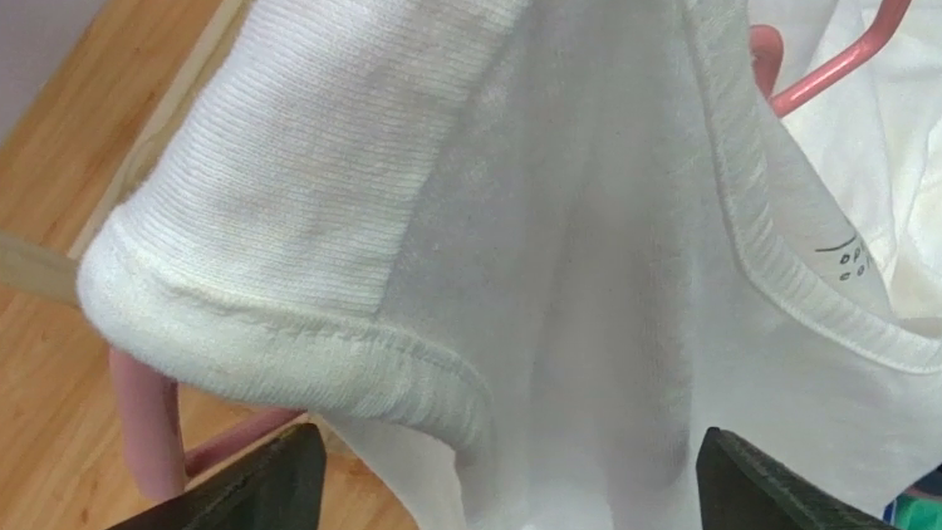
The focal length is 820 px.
(1) Which of the image's two halves, right or left, should you print if you want the part of the white garment near x=941, y=135 out of the print?
A: left
B: right
Solution: A: left
(2) Is the white garment near x=941, y=135 neither left of the centre nor in the exact middle of the photo?
A: yes
B: no
Solution: A: yes
